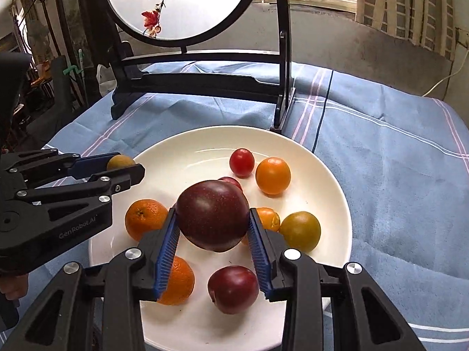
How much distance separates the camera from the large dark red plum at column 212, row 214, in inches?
3.9 inches
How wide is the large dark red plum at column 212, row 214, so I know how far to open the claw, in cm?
3.7 centimetres
